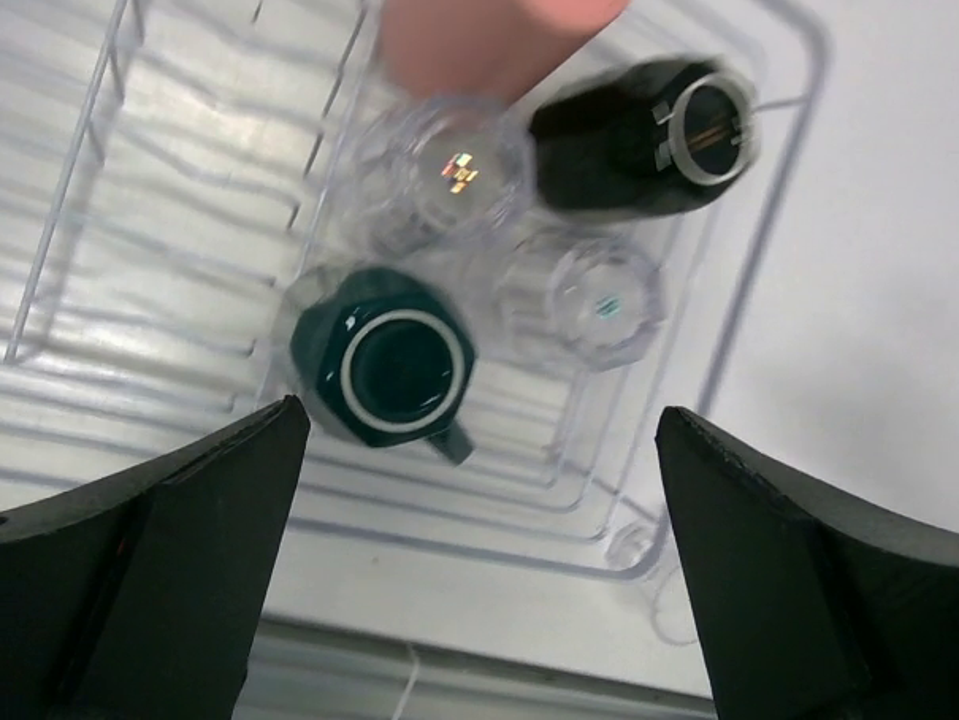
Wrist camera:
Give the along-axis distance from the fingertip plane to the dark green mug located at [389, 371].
58 mm
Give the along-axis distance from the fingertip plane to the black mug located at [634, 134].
172 mm
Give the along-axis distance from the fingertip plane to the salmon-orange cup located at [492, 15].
159 mm
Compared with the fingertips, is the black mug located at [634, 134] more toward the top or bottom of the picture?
top
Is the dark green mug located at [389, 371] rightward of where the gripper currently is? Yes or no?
no
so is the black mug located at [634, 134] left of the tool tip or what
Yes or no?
no
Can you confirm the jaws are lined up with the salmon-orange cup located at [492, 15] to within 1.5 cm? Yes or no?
no
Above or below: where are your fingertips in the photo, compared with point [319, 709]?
above
